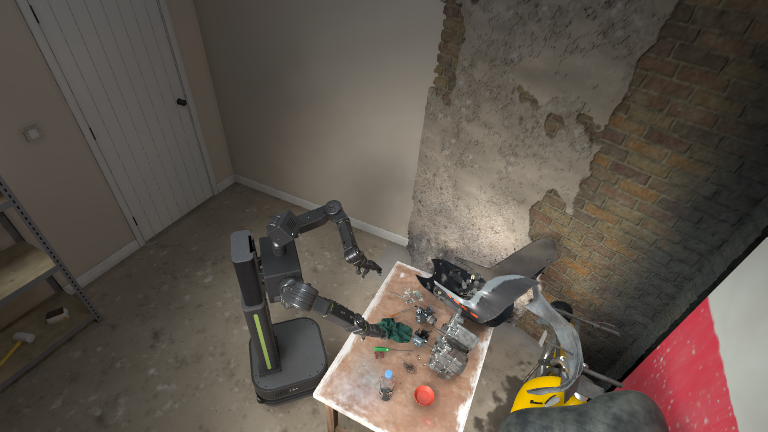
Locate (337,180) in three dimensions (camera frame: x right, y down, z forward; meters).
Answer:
(-0.415, -0.317, 3.342)

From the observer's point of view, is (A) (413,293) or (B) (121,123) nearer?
(A) (413,293)

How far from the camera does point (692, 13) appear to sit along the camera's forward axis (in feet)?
4.688

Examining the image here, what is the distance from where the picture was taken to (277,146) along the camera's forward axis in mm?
3433

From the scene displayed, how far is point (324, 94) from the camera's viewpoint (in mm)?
2876

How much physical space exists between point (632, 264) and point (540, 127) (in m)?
0.881

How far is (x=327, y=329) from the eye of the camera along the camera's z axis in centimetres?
271.9

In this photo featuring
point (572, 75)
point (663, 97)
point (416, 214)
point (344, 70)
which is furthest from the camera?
point (416, 214)

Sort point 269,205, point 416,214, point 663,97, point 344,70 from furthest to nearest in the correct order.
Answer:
point 269,205 → point 416,214 → point 344,70 → point 663,97

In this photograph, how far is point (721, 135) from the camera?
1.519 meters

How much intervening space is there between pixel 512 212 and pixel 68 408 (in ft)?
9.623

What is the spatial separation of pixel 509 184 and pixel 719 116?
3.369 ft

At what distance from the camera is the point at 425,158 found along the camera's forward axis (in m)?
2.773

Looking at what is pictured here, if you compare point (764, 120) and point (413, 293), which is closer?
point (764, 120)

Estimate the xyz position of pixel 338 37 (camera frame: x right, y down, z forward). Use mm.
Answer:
(-311, -1218, 2558)

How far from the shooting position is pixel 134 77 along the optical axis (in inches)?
106.68

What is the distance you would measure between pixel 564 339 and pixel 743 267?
0.802 m

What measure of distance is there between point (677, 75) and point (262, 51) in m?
2.637

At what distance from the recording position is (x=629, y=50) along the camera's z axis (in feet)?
5.277

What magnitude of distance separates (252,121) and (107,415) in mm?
2390

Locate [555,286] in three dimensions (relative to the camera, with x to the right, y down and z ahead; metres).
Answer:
(1.109, 0.456, 2.424)

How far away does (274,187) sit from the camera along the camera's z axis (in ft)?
12.445
